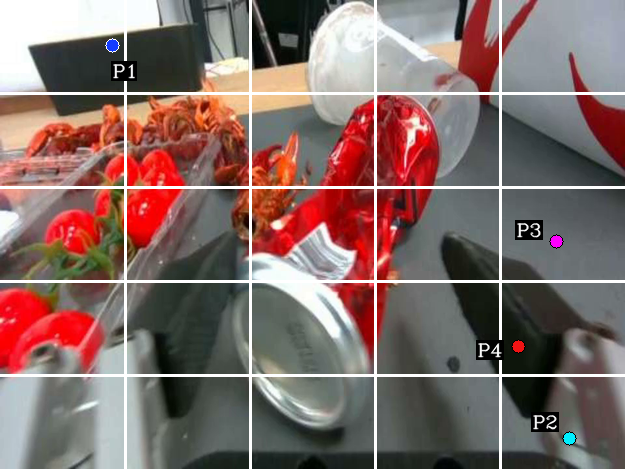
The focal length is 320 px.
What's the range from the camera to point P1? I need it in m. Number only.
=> 0.476
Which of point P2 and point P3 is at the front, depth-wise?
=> point P2
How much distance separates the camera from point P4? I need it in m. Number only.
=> 0.091
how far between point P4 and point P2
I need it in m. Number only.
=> 0.020
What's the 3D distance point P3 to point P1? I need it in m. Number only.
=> 0.582
